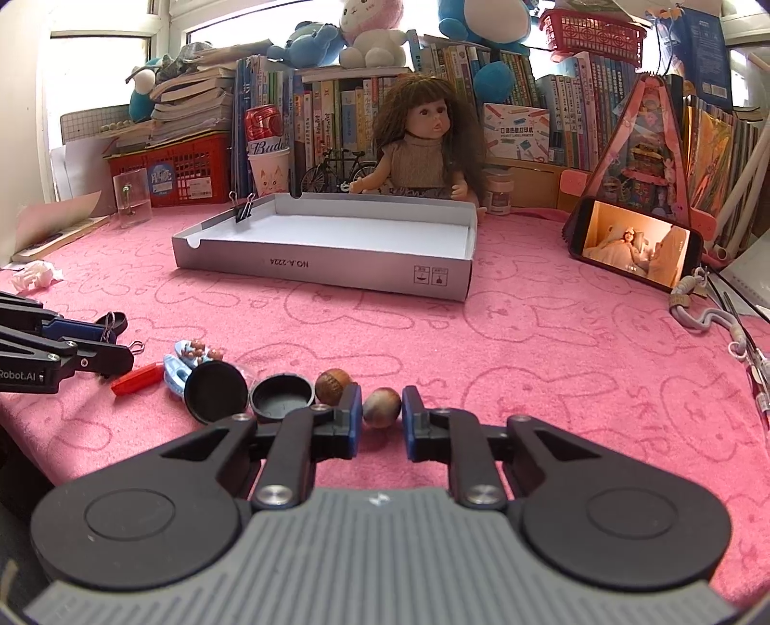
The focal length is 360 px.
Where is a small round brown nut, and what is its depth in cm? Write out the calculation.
Location: (381, 406)
Edge pixels: (381, 387), (381, 429)
Size in the image = 429 - 387 = 42 px
True size ≈ 1.8 cm
Depth = focal length * true size / size in the image = 360 * 1.8 / 42 = 15.4 cm
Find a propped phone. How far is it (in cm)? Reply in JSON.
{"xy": [635, 250], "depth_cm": 33.3}
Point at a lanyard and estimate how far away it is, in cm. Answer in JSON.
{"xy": [680, 303], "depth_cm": 25.1}
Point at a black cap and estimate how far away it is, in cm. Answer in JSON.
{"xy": [283, 397], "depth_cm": 17.8}
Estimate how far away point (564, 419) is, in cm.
16.6
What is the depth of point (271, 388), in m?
0.18
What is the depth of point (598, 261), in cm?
36.1
